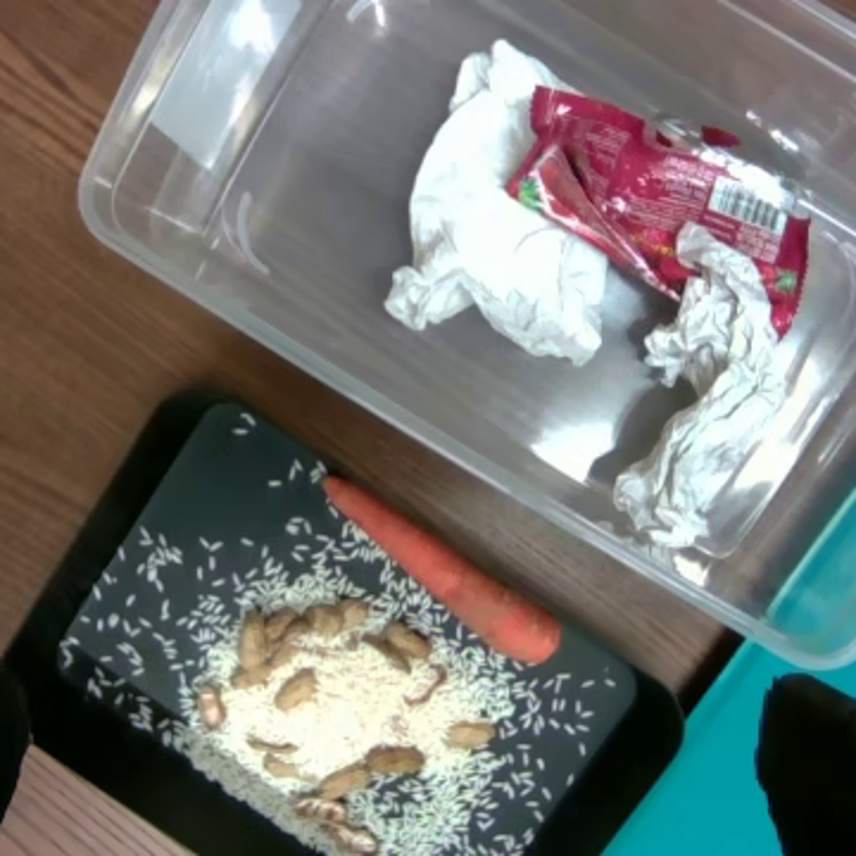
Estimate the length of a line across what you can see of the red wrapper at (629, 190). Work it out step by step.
Actual size ≈ 12.3 cm
Opposite edges: (528, 156), (807, 251)
Apparent size = sqrt((807 - 528)^2 + (251 - 156)^2) = 295 px
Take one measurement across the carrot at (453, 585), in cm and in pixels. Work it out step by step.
Actual size ≈ 11.7 cm
Opposite edges: (337, 508), (552, 652)
Apparent size = sqrt((552 - 337)^2 + (652 - 508)^2) = 259 px
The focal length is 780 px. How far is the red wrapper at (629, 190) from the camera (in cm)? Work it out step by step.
Distance from the camera = focal length * actual size / apparent size = 780 * 12.3 / 295 = 32.5 cm
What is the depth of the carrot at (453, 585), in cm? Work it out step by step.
Distance from the camera = focal length * actual size / apparent size = 780 * 11.7 / 259 = 35.2 cm
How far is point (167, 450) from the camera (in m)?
0.374
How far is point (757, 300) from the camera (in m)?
0.304
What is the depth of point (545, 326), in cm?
32.7
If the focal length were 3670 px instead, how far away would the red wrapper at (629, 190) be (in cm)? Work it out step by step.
Distance from the camera = focal length * actual size / apparent size = 3670 * 12.3 / 295 = 153.0 cm
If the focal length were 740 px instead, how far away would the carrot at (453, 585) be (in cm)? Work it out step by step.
Distance from the camera = focal length * actual size / apparent size = 740 * 11.7 / 259 = 33.4 cm
